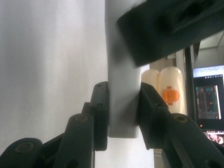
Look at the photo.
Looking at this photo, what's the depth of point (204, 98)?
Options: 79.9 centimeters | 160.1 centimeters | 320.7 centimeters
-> 160.1 centimeters
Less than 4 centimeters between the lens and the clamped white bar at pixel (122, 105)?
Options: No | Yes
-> No
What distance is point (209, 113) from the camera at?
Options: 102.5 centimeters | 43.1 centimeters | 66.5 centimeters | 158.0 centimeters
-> 158.0 centimeters
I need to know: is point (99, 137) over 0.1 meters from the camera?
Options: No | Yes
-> No
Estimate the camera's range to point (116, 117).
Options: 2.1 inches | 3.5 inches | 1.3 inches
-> 3.5 inches
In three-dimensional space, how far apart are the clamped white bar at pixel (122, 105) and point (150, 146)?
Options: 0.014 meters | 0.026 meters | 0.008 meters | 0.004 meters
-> 0.026 meters
